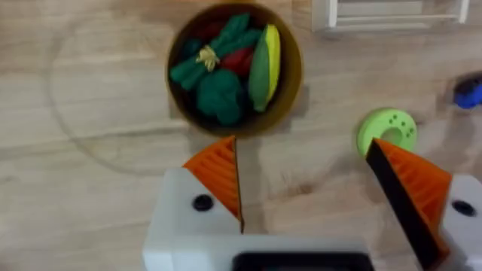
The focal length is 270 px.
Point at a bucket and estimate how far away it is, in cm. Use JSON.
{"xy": [257, 123], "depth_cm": 31.9}
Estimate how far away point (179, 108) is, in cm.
27.1
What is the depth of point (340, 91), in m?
0.399
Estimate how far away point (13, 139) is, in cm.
34.4
